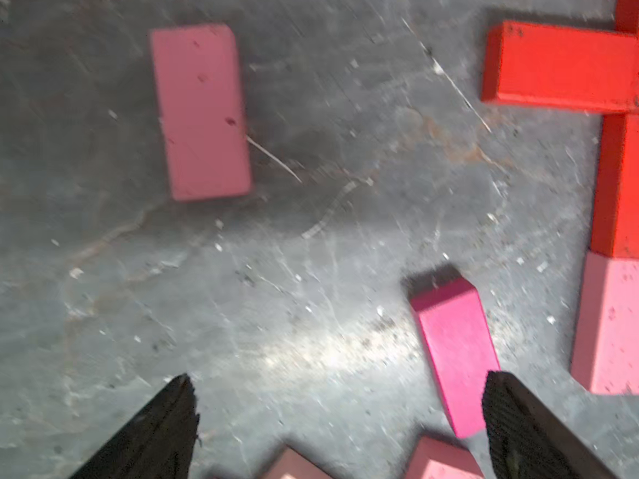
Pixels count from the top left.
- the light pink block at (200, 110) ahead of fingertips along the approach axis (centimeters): 7.6
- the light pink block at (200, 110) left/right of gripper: left
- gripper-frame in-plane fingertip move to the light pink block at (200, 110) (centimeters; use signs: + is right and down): (-5.5, -5.2)
